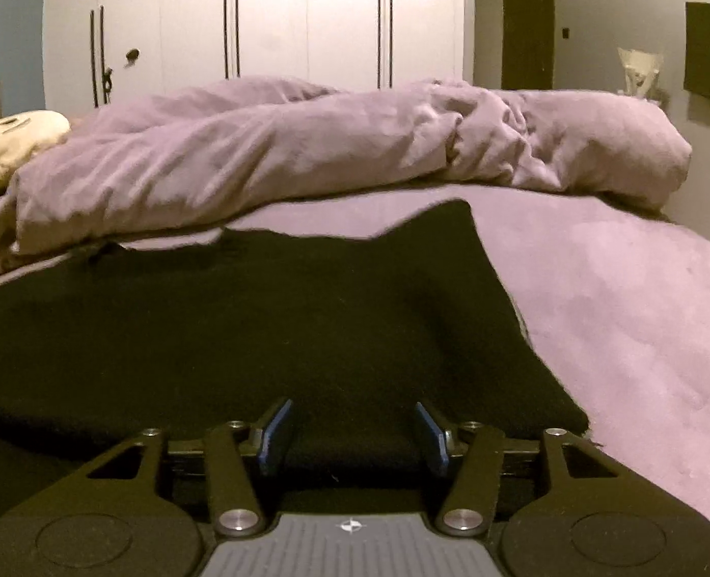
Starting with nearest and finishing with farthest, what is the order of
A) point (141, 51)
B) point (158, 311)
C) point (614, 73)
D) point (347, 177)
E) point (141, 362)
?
1. point (141, 362)
2. point (158, 311)
3. point (347, 177)
4. point (141, 51)
5. point (614, 73)

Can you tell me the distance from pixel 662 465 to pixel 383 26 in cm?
212.0

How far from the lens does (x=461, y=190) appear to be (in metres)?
0.502

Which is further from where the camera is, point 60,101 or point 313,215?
point 60,101

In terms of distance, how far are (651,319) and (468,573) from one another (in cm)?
28.8

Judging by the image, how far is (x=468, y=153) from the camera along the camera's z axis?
51.0cm

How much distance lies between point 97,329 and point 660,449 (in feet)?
1.075

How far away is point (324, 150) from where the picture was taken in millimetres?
452

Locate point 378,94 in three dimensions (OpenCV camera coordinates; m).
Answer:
(0.033, -0.280, 0.497)

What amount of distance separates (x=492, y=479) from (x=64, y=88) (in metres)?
2.594

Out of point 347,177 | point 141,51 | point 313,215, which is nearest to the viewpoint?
point 313,215

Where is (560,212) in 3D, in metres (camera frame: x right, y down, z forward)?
(0.260, -0.102, 0.429)

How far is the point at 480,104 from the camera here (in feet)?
1.731

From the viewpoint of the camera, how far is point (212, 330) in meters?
0.194

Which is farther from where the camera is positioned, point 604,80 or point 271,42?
point 604,80

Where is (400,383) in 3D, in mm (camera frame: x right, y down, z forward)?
(18, 38, 148)

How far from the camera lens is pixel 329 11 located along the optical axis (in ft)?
5.202

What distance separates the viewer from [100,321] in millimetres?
202

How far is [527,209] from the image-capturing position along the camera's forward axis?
17.34 inches

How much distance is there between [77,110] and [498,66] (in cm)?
361.7

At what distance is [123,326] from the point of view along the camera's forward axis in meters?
0.199

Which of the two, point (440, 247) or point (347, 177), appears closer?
point (440, 247)

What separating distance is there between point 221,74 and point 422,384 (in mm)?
2076
